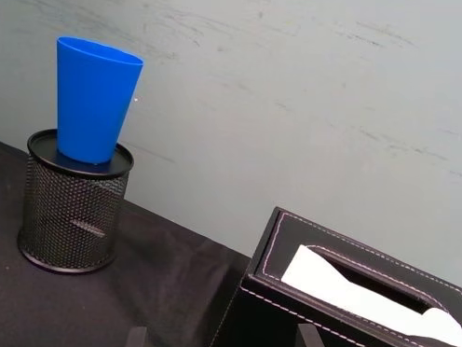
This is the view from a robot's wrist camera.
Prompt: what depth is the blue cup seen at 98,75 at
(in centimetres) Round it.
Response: About 25 centimetres

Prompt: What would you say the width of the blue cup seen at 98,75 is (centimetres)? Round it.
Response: About 5 centimetres

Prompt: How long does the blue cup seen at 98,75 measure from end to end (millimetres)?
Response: About 94 millimetres

